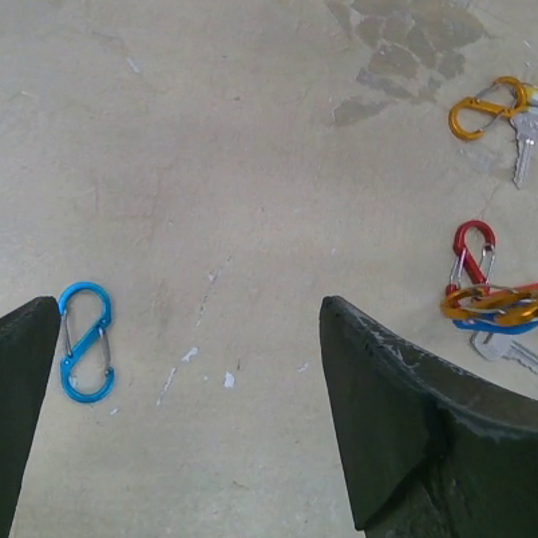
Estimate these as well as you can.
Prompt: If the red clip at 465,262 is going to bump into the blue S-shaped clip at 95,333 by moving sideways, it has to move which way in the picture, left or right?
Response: Left

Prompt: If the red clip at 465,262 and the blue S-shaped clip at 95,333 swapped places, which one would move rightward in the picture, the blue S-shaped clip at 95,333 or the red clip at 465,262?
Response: The blue S-shaped clip

